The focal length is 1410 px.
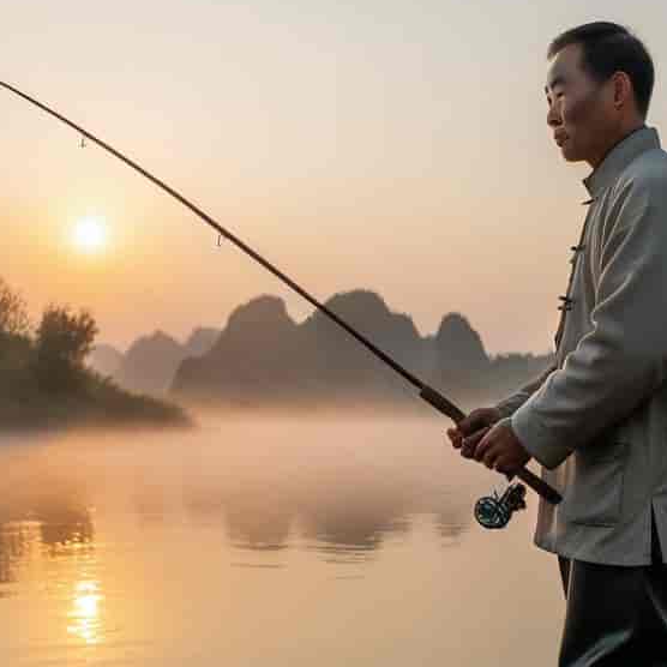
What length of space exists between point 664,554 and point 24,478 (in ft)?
112

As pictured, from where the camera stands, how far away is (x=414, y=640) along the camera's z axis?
35.2 feet

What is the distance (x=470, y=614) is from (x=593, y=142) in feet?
30.4

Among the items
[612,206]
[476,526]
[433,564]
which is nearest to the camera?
[612,206]

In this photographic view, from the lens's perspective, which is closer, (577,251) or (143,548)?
(577,251)

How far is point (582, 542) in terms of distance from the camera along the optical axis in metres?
3.23

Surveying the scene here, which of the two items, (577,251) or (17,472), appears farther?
(17,472)

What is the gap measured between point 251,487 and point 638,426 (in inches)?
1218

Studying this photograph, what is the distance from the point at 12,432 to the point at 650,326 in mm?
63490

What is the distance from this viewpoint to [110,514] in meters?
24.4

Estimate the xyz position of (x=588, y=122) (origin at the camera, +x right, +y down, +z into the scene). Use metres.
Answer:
(0.62, -0.51, 3.45)

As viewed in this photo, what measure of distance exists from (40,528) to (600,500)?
18.7 metres

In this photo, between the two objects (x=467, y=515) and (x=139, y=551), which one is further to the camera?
(x=467, y=515)

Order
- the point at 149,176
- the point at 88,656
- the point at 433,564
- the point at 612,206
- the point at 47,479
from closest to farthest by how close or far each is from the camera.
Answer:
the point at 612,206
the point at 149,176
the point at 88,656
the point at 433,564
the point at 47,479

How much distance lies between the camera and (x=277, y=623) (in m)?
11.5

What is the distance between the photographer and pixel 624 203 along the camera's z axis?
3265mm

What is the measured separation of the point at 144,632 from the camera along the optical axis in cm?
1113

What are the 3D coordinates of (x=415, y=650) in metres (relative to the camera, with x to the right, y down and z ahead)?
(0.60, 2.33, 10.27)

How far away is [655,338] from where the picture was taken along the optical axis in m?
3.14

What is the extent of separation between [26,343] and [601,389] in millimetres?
65519

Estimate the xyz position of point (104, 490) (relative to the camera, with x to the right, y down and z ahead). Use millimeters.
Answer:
(-5194, 3563, 31959)

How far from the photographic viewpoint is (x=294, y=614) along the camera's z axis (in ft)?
39.2

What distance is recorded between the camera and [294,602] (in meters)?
12.7
